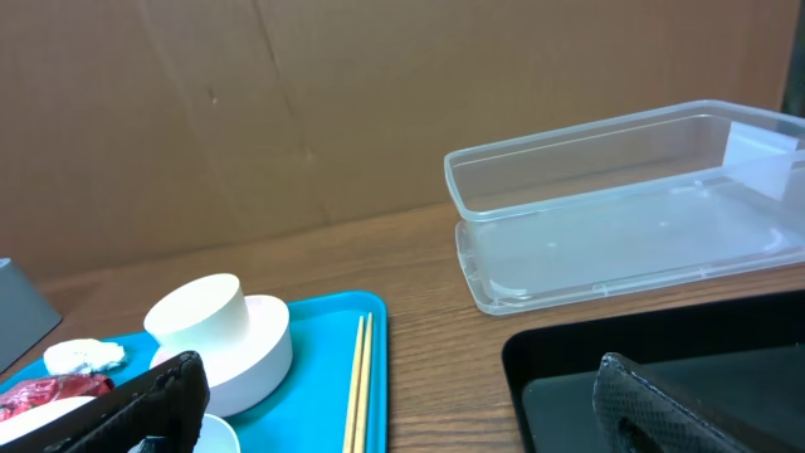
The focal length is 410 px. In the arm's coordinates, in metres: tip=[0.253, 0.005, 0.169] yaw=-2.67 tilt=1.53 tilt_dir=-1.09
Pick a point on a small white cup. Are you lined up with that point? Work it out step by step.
Small white cup: pixel (196, 321)
Where the gripper would land if lowered straight down: below the picture
Gap right in the picture ≈ -0.180 m
Gap up in the picture ≈ 0.174 m
Picture right, in the arm's axes = (cos(yaw), sin(yaw)) = (cos(-2.67), sin(-2.67)) = (-0.891, -0.454)
Picture up, in the arm's axes = (-sin(yaw), cos(yaw)) = (0.454, -0.891)
Move = gap right · picture right + gap up · picture up = -0.180 · (-0.891, -0.454) + 0.174 · (0.454, -0.891) = (0.239, -0.073) m
Goal = tip + move = (0.253, 0.005) + (0.239, -0.073) = (0.492, -0.068) m
Distance to move = √(0.239² + (-0.073)²) = 0.250 m
Lined up (within 0.02 m)? 0.250 ≥ 0.02, so no
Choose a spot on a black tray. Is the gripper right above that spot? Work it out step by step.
Black tray: pixel (720, 346)
Where the gripper would land if lowered straight down: below the picture
Gap right in the picture ≈ 0.194 m
Gap up in the picture ≈ 0.151 m
Picture right, in the arm's axes = (cos(yaw), sin(yaw)) = (cos(-2.67), sin(-2.67)) = (-0.891, -0.454)
Picture up, in the arm's axes = (-sin(yaw), cos(yaw)) = (0.454, -0.891)
Move = gap right · picture right + gap up · picture up = 0.194 · (-0.891, -0.454) + 0.151 · (0.454, -0.891) = (-0.104, -0.223) m
Goal = tip + move = (0.253, 0.005) + (-0.104, -0.223) = (0.149, -0.218) m
Distance to move = √((-0.104)² + (-0.223)²) = 0.246 m
Lined up (within 0.02 m)? 0.246 ≥ 0.02, so no
